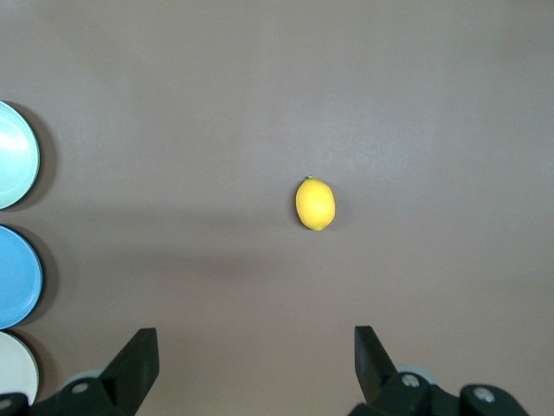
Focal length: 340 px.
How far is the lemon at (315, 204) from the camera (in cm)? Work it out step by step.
Physical span ~ 8.5 cm
Opposite edges: (315, 178), (315, 230)
Span in pixels = 230 - 178 = 52 px
Depth = focal length * physical span / span in pixels = 340 * 8.5 / 52 = 55.6 cm
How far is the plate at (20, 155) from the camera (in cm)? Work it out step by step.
Physical span ~ 15.0 cm
Opposite edges: (19, 113), (19, 199)
Span in pixels = 199 - 113 = 86 px
Depth = focal length * physical span / span in pixels = 340 * 15.0 / 86 = 59.3 cm
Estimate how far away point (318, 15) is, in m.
0.560
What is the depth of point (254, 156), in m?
0.592
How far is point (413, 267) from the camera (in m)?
0.605
